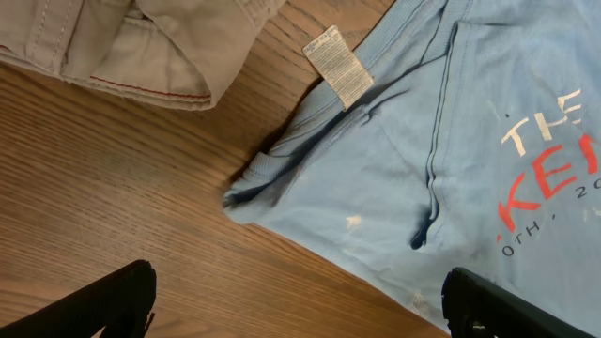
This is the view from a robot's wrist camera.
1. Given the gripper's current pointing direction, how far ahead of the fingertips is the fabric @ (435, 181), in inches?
Roughly 5.9in.
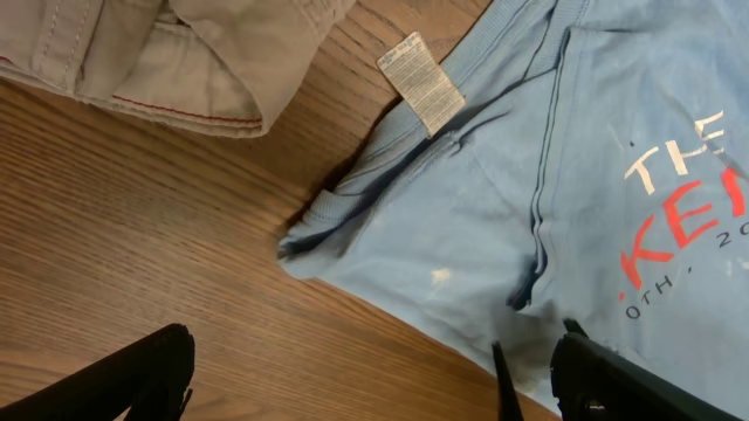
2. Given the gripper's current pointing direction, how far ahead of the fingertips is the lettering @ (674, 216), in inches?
Roughly 6.9in.
